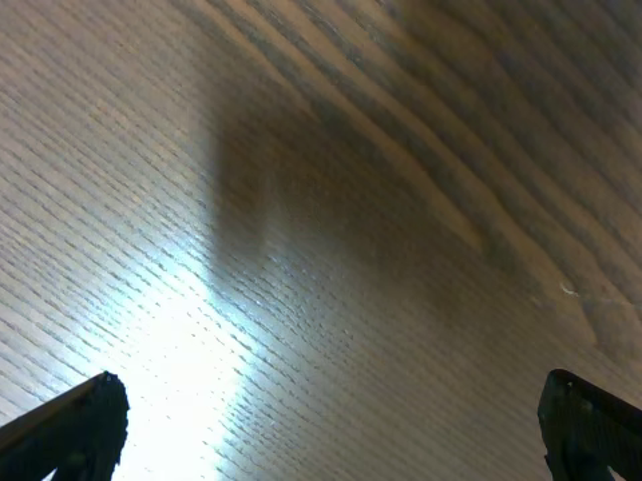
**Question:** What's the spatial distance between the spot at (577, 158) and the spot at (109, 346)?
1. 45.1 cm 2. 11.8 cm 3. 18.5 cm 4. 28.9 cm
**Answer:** 3.

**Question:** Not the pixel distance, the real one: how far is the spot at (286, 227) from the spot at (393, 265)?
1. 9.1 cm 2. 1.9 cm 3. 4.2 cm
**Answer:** 3.

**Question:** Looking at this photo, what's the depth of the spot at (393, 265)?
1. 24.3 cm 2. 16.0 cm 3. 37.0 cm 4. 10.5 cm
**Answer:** 2.

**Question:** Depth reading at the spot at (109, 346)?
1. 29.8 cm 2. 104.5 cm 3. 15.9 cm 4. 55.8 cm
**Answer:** 3.

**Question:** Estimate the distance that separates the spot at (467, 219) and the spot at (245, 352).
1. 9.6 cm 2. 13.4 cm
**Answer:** 1.

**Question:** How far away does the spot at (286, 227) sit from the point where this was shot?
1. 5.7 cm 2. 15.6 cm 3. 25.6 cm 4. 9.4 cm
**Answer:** 2.

